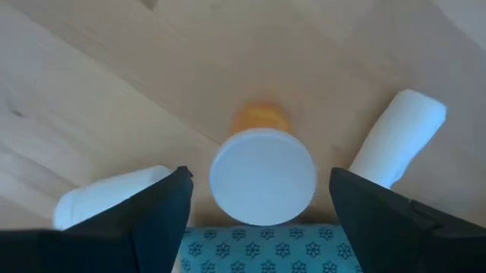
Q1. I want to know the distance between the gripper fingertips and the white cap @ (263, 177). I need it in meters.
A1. 0.010 meters.

